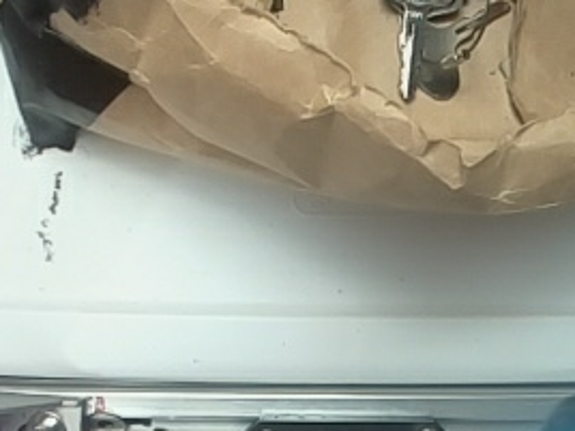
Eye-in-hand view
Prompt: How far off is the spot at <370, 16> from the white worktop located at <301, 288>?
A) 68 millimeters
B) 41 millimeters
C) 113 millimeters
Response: C)

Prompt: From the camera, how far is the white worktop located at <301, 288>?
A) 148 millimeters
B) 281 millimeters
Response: B)

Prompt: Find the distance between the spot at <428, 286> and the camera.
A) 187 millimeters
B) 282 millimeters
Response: B)

